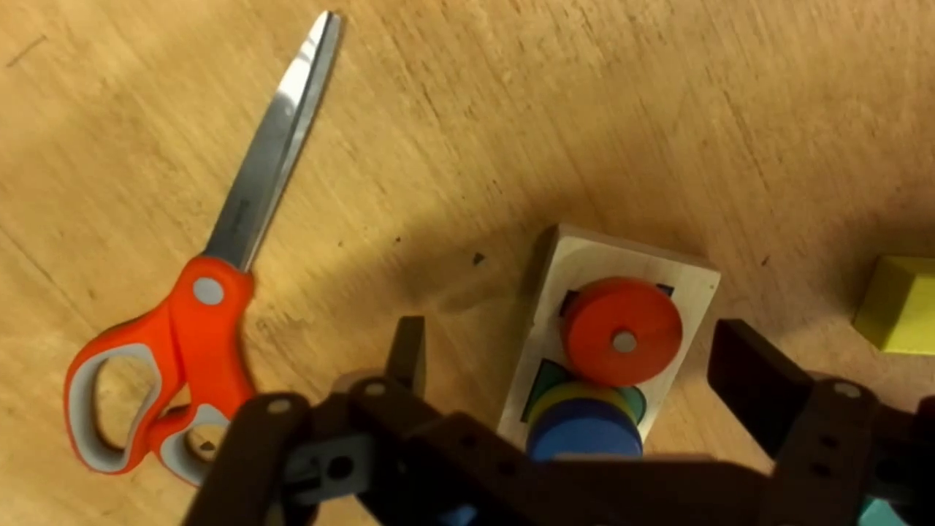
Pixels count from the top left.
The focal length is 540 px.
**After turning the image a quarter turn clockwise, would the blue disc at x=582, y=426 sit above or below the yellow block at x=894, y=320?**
above

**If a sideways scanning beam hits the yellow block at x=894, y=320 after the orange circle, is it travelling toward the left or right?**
right

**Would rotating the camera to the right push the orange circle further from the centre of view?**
no

